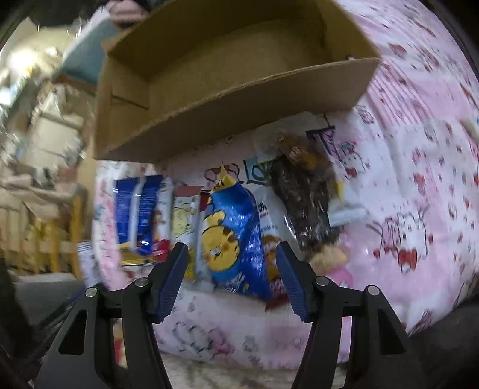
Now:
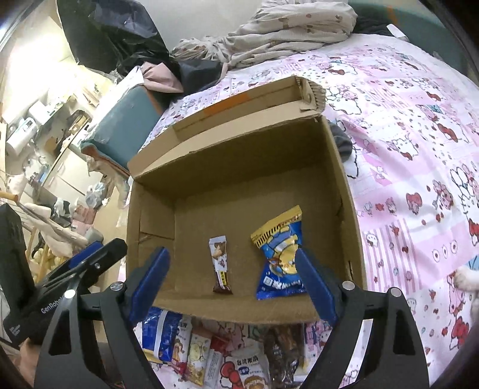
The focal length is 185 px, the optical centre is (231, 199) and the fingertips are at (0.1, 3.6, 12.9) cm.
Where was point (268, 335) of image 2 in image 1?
[273, 165]
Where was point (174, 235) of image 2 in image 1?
[149, 104]
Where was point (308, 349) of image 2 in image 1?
[336, 164]
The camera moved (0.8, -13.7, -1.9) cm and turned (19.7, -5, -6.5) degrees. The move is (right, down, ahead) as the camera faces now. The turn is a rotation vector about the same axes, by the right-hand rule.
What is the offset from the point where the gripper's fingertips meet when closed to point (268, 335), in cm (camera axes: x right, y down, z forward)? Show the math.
Match in image 1: (273, 165)
Lens distortion: too large to triangulate
Depth ~ 18.0 cm
Right of the camera ~ 4.5 cm
Down from the camera ~ 16.8 cm
Offset = (right, down, depth) - fingertips = (4.5, 16.8, 18.0) - (0.1, 3.6, 12.9) = (4.4, 13.2, 5.1) cm
Between the fingers? no
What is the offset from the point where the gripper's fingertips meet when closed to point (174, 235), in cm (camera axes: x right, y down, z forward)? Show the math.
Match in image 1: (149, 104)
Lens distortion: too large to triangulate
Depth ~ 32.0 cm
Right of the camera ~ -10.5 cm
Down from the camera ~ 6.6 cm
Offset = (right, down, depth) - fingertips = (-10.5, 6.6, 32.0) - (0.1, 3.6, 12.9) = (-10.6, 3.0, 19.1) cm
Between the fingers? no
